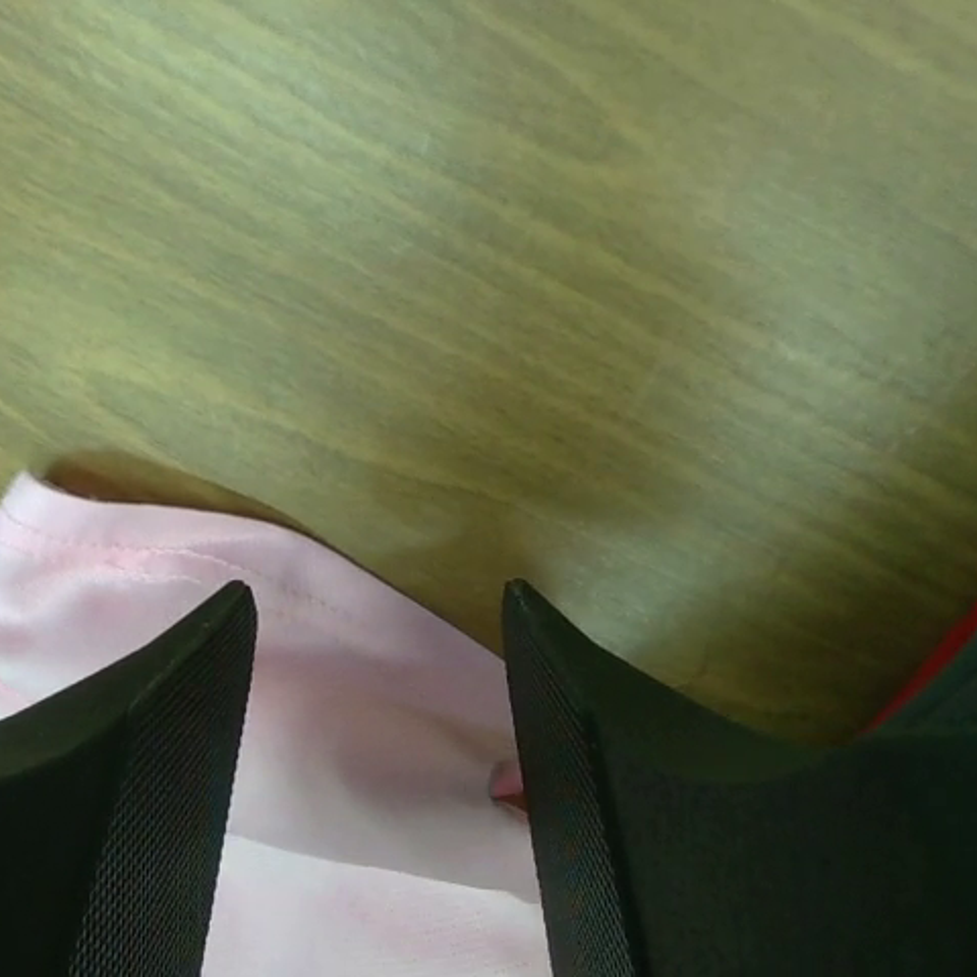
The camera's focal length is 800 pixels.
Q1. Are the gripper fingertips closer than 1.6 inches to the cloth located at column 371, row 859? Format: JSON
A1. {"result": false}

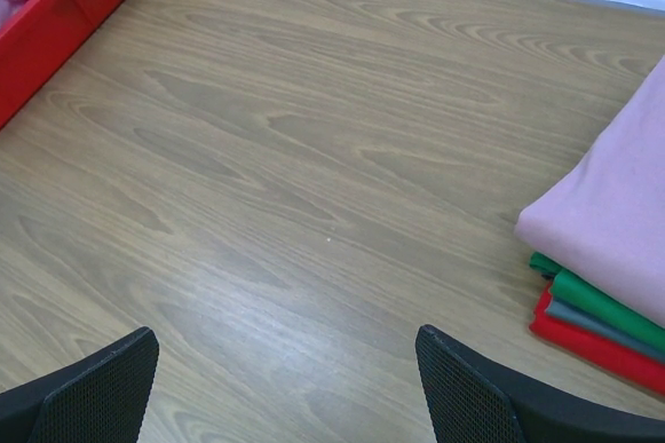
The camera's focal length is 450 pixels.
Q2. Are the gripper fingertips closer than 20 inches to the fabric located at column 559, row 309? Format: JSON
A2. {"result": true}

